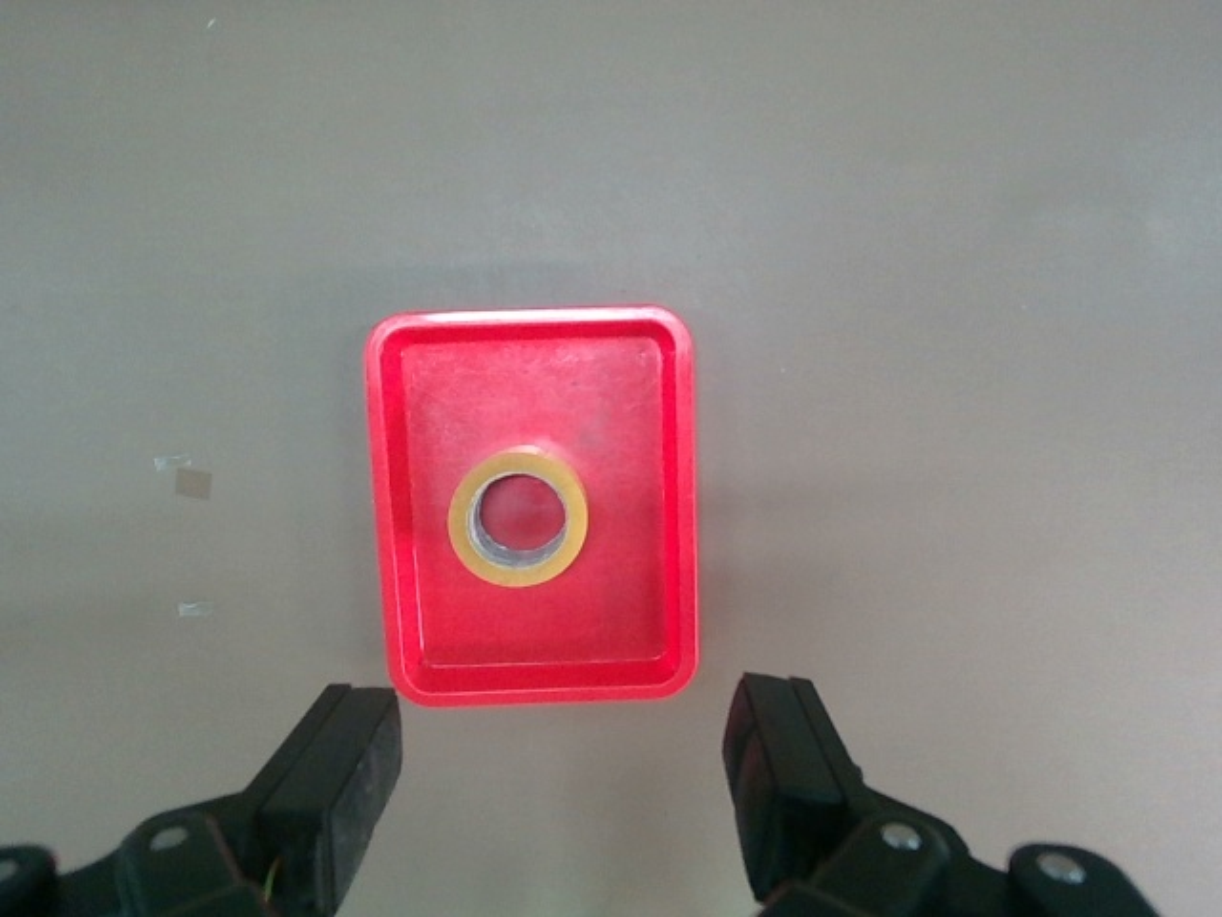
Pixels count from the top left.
If a camera held a short fixed distance away must tile images to capture a whole object, which of the tape or the red tray at (562, 396) would need fewer tiles?
The tape
To fill a windowsill from end to end, which would you need a smaller number of, the red tray at (562, 396) or the tape?
The red tray
